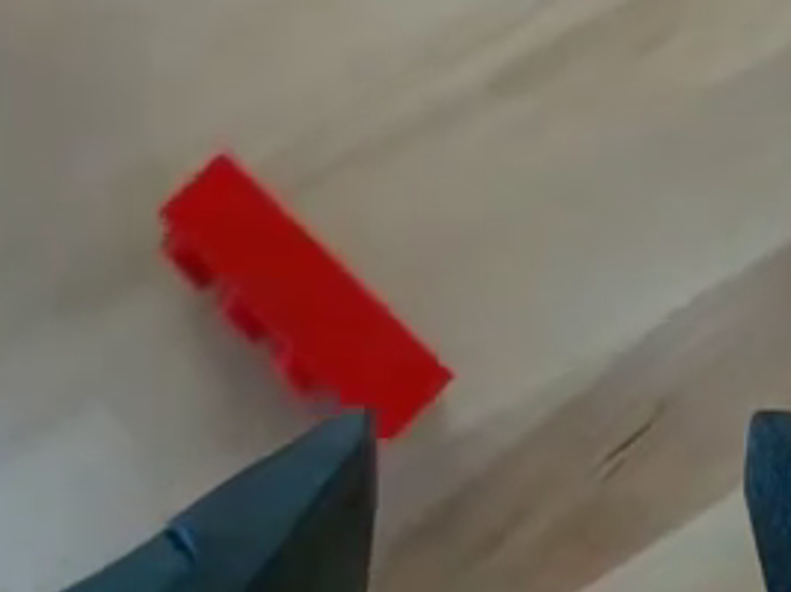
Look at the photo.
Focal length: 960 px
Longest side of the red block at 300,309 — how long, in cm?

6.6 centimetres

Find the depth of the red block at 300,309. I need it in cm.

19.5 centimetres

